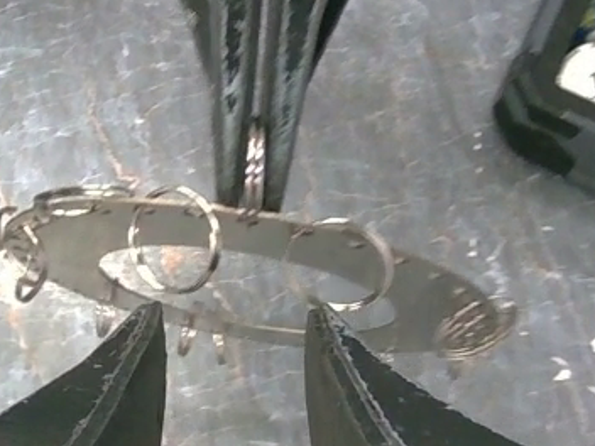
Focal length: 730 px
From the camera's point of view, is the spot at pixel (482, 330) or the spot at pixel (337, 257) farther away?
The spot at pixel (482, 330).

please estimate depth for the spot at pixel (514, 46)
A rough figure will do. Say it as you would aloud.
Forty-two centimetres.

How far from the camera would you say the spot at pixel (425, 44) is? A rough figure will do. Say it as you would aloud.
Forty-two centimetres.

